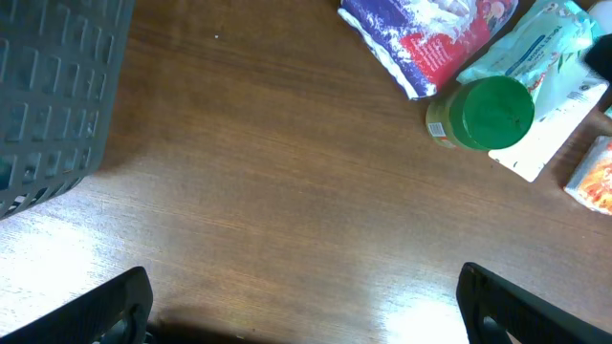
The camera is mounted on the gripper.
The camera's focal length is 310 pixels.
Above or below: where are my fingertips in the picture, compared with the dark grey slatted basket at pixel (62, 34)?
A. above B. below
B
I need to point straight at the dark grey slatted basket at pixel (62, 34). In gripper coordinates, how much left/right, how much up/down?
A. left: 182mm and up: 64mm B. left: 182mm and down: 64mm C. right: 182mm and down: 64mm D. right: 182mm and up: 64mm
A
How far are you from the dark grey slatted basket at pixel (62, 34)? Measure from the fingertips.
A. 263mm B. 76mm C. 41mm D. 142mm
A
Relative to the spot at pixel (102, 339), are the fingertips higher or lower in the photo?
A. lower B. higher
B
